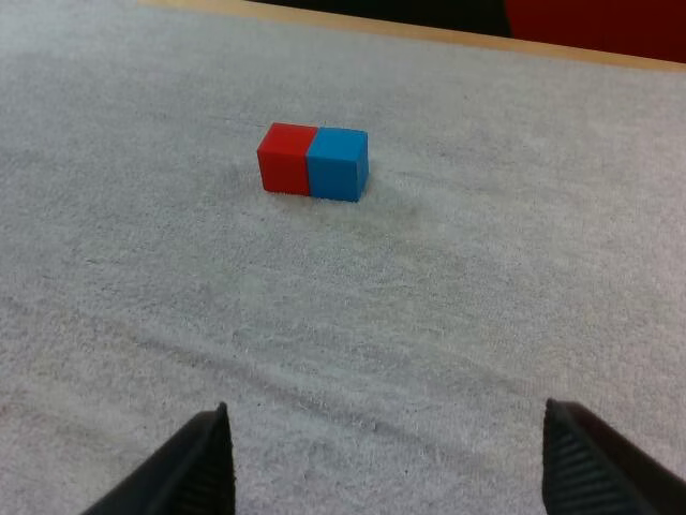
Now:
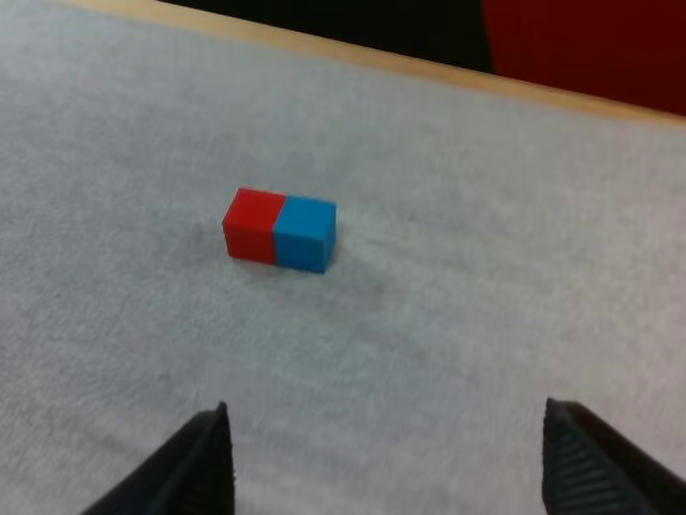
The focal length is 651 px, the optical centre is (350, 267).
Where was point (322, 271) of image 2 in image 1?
[355, 200]
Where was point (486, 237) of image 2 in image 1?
[519, 166]
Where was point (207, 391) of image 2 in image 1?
[245, 300]
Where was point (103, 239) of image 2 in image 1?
[143, 180]
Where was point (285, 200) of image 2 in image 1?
[318, 130]
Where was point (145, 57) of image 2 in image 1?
[180, 37]
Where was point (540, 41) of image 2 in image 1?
[561, 29]
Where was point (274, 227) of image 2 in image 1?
[308, 153]
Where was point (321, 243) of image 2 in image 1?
[353, 164]
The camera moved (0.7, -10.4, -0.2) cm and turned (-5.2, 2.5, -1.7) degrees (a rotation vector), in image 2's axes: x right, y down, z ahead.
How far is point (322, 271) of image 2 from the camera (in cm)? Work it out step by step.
Same point in image 1: (355, 200)
Lens distortion: small
Corrected for the turn = (355, 200) rotated by (5.2, -2.5, 1.7) degrees = (329, 139)
Disparity in y = 139 − 271 = -132 px
Pixels from centre = 139 − 267 = -128 px
Depth = (focal length × move down − pixels from centre × move ahead) ÷ disparity = (651 × (-10.4) − (-128) × (-0.2)) ÷ (-132) = (-6770.4 − 25.6) ÷ (-132) = -6796 ÷ (-132) = 51.5 cm
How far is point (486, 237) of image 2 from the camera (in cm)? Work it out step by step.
Same point in image 1: (519, 166)
Lens distortion: small
Corrected for the turn = (519, 166) rotated by (5.2, -2.5, 1.7) degrees = (496, 111)
Disparity in y = 111 − 237 = -126 px
Pixels from centre = 111 − 267 = -156 px
Depth = (focal length × move down − pixels from centre × move ahead) ÷ disparity = (651 × (-10.4) − (-156) × (-0.2)) ÷ (-126) = (-6770.4 − 31.2) ÷ (-126) = -6801.6 ÷ (-126) = 54.0 cm
